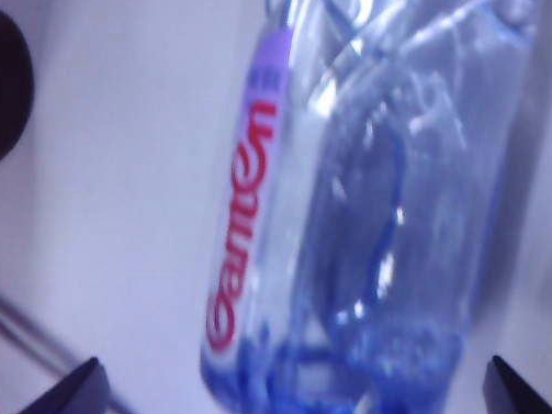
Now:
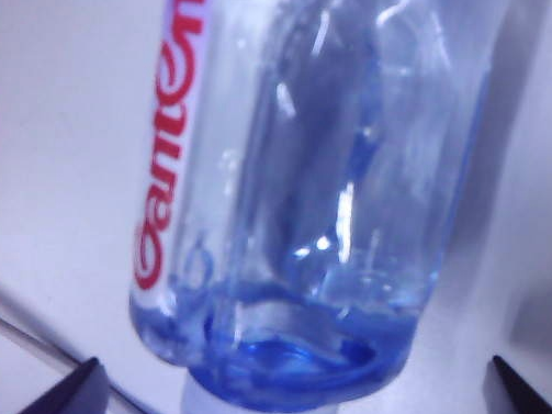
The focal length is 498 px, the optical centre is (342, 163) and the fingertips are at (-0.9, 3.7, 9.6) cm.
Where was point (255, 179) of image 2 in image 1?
[312, 255]
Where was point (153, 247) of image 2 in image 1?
[226, 314]
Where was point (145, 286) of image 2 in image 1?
[217, 348]
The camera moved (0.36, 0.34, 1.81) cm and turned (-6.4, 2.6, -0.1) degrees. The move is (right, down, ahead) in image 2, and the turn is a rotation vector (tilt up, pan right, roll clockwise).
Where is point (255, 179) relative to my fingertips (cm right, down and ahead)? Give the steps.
Match in image 1: (312, 255)
Lens distortion: small
Corrected for the turn = (312, 255) rotated by (6.4, -2.6, 0.1) degrees = (290, 199)
Disparity in x = 290 - 255 = 35 px
Pixels from centre = 290 - 342 = -52 px
Depth = (focal length × move right - pixels from centre × move ahead) / disparity = (498 × 0.36 - (-52) × 1.81) / 35 = (179.28 - (-94.12)) / 35 = 273.4 / 35 = 7.8 cm
Right of the camera = (x - centre x) × depth / focal length = (255 - 342) × 7.8 / 498 = -1.4 cm
Down from the camera = (y - centre y) × depth / focal length = (179 - 163) × 7.8 / 498 = 0.3 cm
Offset = (right, down, depth) - fingertips = (-1.4, 0.3, 7.8) - (-0.9, 3.7, 9.6) = (-0.5, -3.4, -1.8) cm
Would the fingertips close on that exact spot? no
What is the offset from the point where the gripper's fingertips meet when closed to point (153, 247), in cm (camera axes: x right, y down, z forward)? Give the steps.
Match in image 1: (226, 314)
Lens distortion: small
Corrected for the turn = (226, 314) rotated by (6.4, -2.6, 0.1) degrees = (205, 256)
Disparity in x = 205 - 153 = 52 px
Pixels from centre = 205 - 342 = -137 px
Depth = (focal length × move right - pixels from centre × move ahead) / disparity = (498 × 0.36 - (-137) × 1.81) / 52 = (179.28 - (-247.97)) / 52 = 427.25 / 52 = 8.2 cm
Right of the camera = (x - centre x) × depth / focal length = (153 - 342) × 8.2 / 498 = -3.1 cm
Down from the camera = (y - centre y) × depth / focal length = (247 - 163) × 8.2 / 498 = 1.4 cm
Offset = (right, down, depth) - fingertips = (-3.1, 1.4, 8.2) - (-0.9, 3.7, 9.6) = (-2.2, -2.3, -1.4) cm
Would the fingertips close on that exact spot? no
